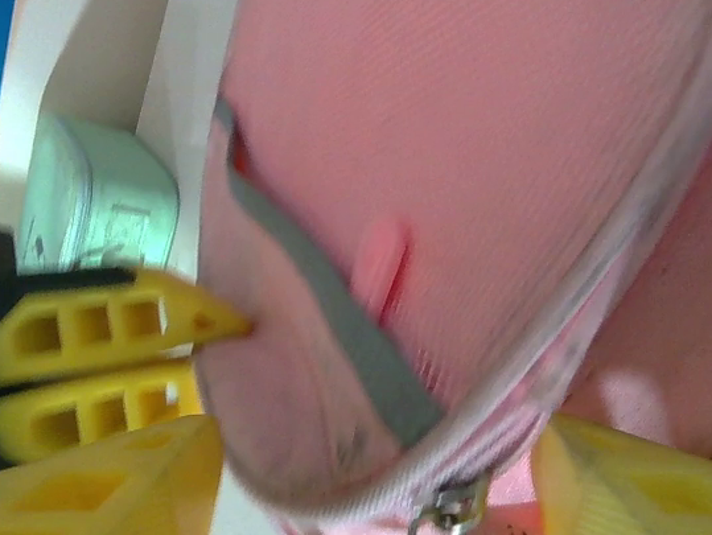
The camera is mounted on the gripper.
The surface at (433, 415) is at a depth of 89 millimeters.
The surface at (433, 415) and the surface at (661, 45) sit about 65 millimeters from each other.
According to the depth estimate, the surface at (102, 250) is 462 millimeters from the camera.
